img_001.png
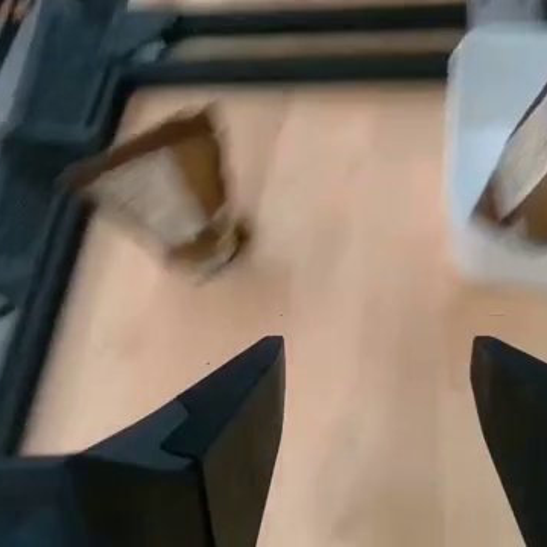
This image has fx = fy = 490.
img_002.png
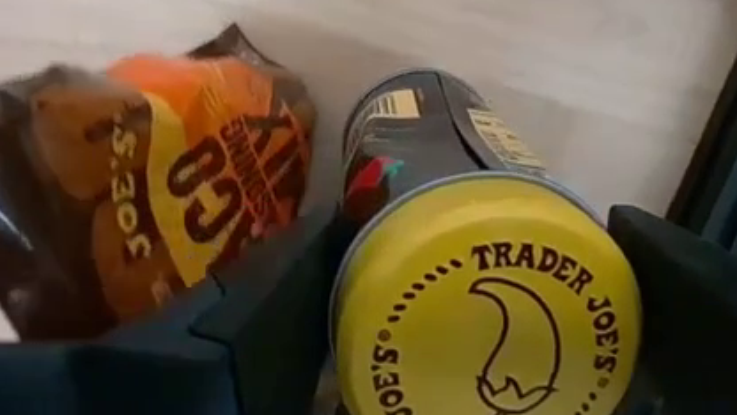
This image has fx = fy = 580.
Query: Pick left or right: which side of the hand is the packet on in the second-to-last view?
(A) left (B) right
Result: (A) left
